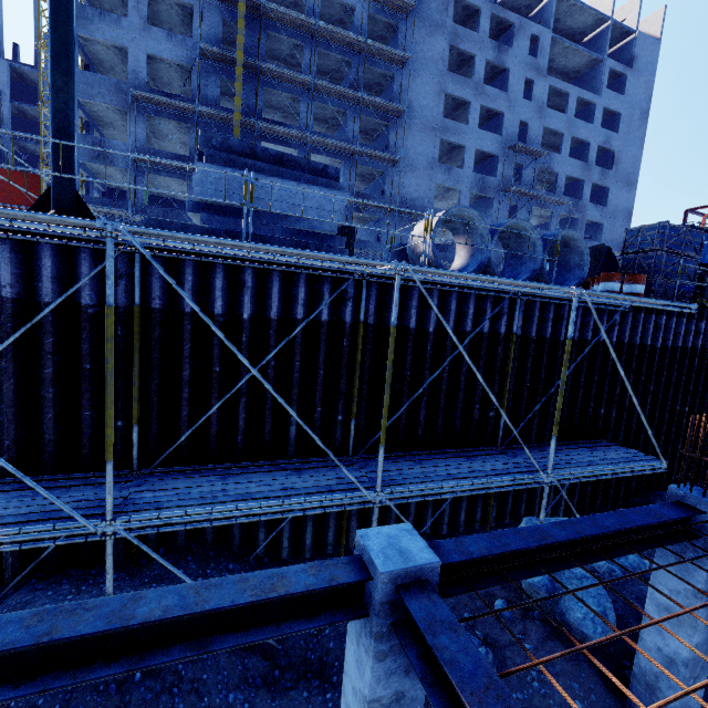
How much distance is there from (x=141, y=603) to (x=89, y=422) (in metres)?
4.41

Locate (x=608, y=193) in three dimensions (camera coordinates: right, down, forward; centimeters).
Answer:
(2951, -1863, 4097)

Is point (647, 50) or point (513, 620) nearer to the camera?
point (513, 620)

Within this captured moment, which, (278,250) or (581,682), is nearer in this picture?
(278,250)

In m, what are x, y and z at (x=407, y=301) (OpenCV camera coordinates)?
(1.18, -1.15, 7.77)

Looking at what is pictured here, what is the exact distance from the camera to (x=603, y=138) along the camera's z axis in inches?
1559

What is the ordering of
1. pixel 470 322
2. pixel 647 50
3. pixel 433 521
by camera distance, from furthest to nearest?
pixel 647 50
pixel 433 521
pixel 470 322

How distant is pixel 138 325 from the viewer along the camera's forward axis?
5906 mm

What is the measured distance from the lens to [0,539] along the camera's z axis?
4.41 meters

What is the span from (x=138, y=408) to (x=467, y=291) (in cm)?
696

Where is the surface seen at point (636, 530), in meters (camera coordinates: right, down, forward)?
(3.70, 2.31, 4.63)

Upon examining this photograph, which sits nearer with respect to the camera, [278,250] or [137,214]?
[278,250]

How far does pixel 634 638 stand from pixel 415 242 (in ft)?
29.9

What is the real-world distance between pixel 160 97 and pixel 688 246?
30.5 m

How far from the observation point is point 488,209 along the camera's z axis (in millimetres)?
37125

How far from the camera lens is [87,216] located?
628cm

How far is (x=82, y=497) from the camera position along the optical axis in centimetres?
534

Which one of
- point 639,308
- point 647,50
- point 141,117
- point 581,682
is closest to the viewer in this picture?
point 581,682

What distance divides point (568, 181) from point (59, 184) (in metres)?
49.7

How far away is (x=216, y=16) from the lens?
25.8m

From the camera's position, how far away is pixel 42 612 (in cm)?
255

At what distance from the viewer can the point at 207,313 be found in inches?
255

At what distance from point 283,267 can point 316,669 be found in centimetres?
677
